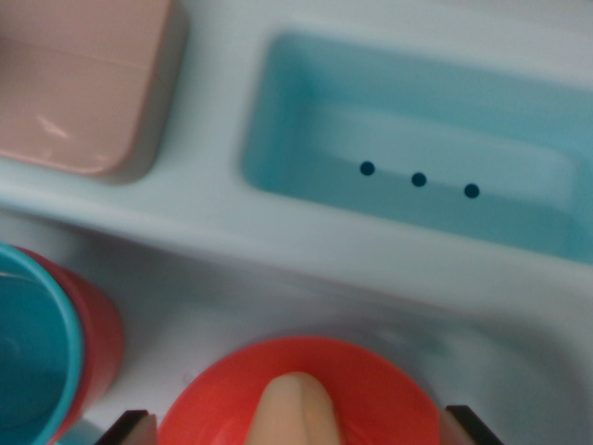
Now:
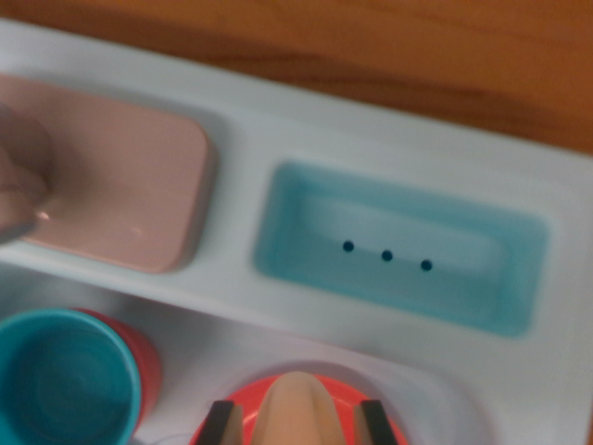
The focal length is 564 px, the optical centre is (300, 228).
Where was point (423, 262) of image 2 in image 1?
[467, 188]
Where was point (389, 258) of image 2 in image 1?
[422, 183]
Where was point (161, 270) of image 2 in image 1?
[104, 173]
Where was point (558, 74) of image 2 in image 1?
out of view
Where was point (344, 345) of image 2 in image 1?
[370, 285]
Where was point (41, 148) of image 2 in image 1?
out of view
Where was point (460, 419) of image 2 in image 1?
[516, 392]
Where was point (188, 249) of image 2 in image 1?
[144, 146]
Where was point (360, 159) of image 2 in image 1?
[392, 24]
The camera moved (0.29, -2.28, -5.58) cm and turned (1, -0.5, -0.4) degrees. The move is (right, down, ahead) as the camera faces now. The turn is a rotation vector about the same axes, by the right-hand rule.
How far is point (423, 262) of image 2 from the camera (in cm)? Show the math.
Same point in image 1: (467, 188)
Lens distortion: small
Corrected for the turn = (467, 188) rotated by (-1, 0.5, 0.4) degrees = (472, 199)
Parallax in y = 199 - 262 = -63 px
Pixels from centre = 199 - 228 = -29 px
Depth = (focal length * move down - pixels from centre * move ahead) / parallax = (564 * (-2.28) - (-29) * (-5.58)) / (-63) = (-1285.92 - 161.82) / (-63) = -1447.74 / (-63) = 23.0 cm
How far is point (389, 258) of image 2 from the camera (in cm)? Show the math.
Same point in image 1: (422, 183)
Lens distortion: small
Corrected for the turn = (422, 183) rotated by (-1, 0.5, 0.4) degrees = (427, 194)
Parallax in y = 194 - 258 = -64 px
Pixels from centre = 194 - 228 = -34 px
Depth = (focal length * move down - pixels from centre * move ahead) / parallax = (564 * (-2.28) - (-34) * (-5.58)) / (-64) = (-1285.92 - 189.72) / (-64) = -1475.64 / (-64) = 23.1 cm
